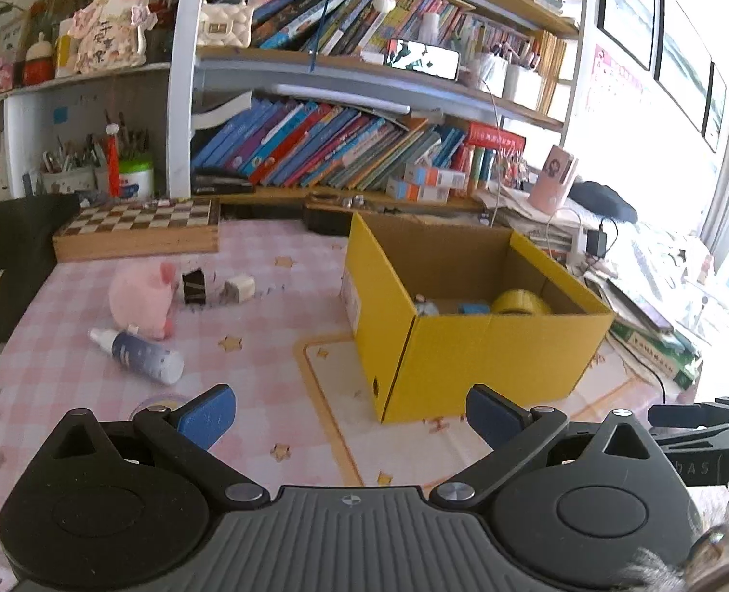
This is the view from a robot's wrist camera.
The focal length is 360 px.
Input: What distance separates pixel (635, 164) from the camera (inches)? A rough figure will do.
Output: 55 in
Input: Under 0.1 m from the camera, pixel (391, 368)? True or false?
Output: false
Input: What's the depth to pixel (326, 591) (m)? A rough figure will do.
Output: 0.04 m
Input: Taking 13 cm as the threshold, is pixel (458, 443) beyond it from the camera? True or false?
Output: true
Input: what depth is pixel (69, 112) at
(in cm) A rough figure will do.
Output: 59 cm
